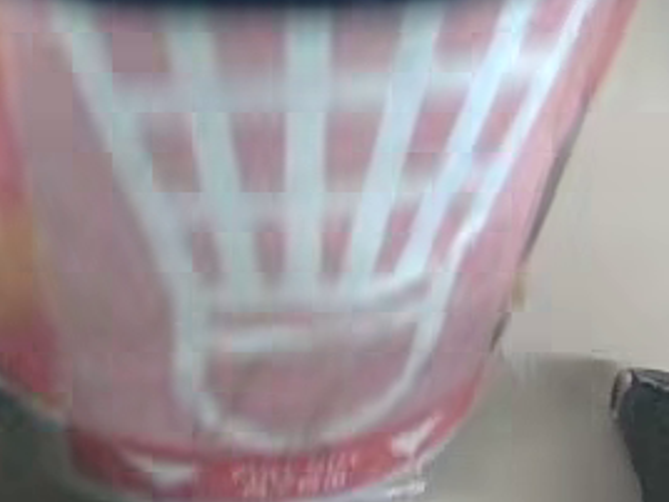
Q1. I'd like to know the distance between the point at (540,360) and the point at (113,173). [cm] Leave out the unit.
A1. 6.1

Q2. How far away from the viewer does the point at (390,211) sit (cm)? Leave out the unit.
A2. 6.5

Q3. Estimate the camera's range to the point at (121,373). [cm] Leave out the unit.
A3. 7.2

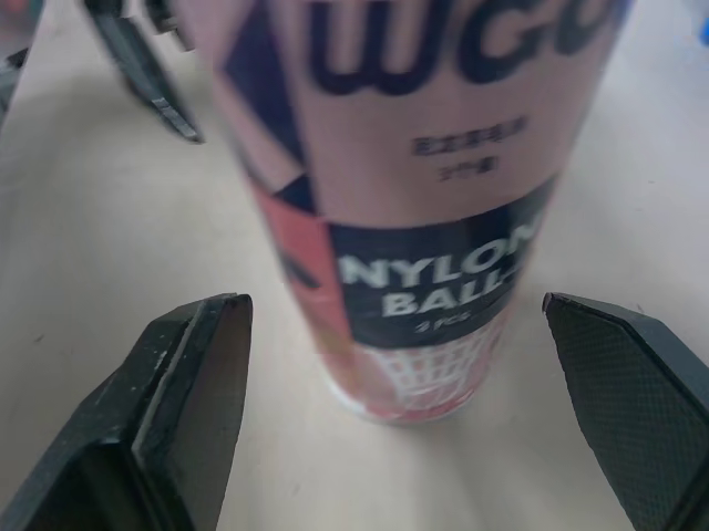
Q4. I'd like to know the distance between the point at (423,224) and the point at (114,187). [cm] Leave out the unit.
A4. 17.9

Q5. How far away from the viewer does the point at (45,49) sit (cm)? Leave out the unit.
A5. 29.4

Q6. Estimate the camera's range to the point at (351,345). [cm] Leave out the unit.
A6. 9.4

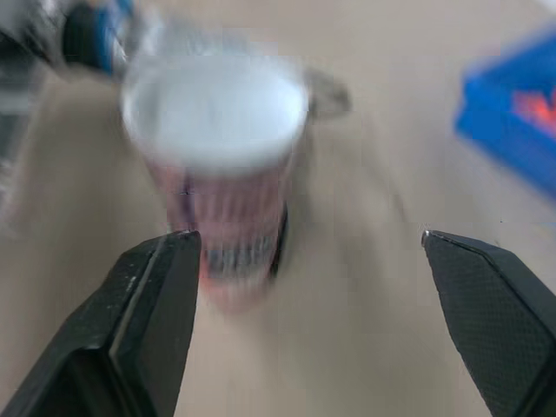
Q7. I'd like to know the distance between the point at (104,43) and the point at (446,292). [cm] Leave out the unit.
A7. 29.3

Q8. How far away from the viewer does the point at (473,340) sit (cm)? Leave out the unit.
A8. 7.8

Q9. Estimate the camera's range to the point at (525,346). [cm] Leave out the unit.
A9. 6.2

